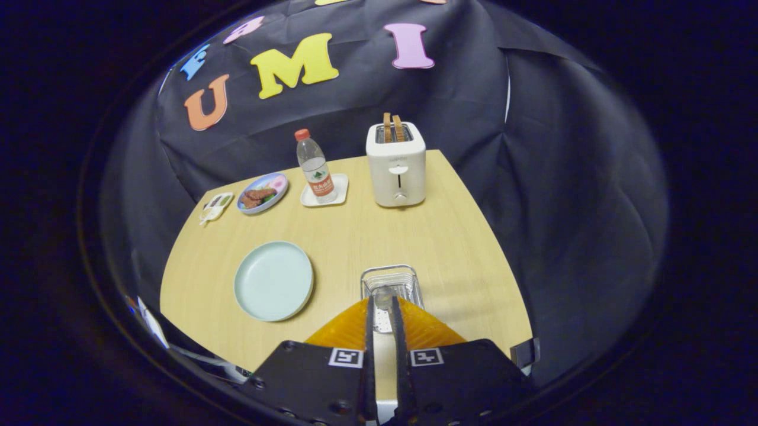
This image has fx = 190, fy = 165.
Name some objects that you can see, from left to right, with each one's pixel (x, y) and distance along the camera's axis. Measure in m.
- light green plate: [274, 281]; 0.328 m
- plastic water bottle: [311, 159]; 0.388 m
- small white tray: [340, 182]; 0.549 m
- white toaster: [397, 169]; 0.367 m

